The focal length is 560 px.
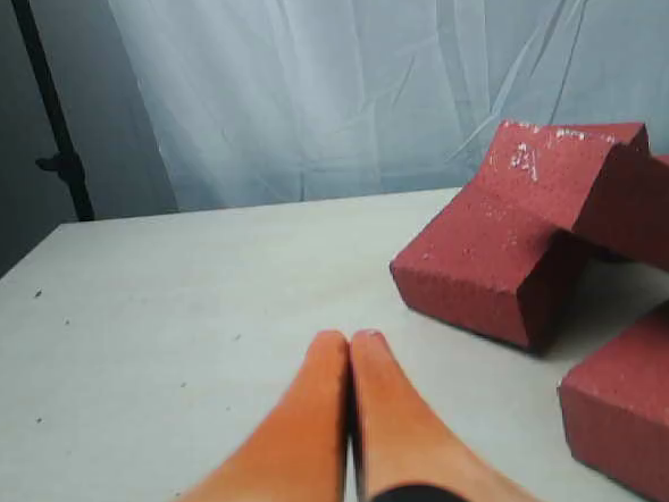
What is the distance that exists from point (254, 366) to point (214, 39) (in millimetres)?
432

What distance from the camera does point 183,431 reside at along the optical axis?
0.390 metres

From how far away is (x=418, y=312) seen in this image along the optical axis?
0.471 m

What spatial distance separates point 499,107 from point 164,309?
0.472 m

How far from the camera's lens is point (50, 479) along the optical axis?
369 mm

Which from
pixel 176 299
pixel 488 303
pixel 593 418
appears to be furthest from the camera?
pixel 176 299

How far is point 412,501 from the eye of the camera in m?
0.062

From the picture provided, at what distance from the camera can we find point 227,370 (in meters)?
0.438

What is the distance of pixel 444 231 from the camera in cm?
46.8

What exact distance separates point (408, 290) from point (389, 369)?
0.369m

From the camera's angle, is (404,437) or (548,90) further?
(548,90)

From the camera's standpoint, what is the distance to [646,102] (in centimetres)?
69.2

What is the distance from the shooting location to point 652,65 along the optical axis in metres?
0.673

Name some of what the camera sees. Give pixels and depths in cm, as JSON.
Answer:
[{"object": "dark stand pole", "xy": [50, 105], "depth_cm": 71.6}]

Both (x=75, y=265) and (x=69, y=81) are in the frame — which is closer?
(x=75, y=265)

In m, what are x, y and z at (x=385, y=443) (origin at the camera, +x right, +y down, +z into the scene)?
(0.007, 0.026, 0.076)

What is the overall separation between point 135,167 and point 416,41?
1.370ft

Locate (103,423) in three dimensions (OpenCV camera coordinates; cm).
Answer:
(-16.3, 12.1, 40.8)
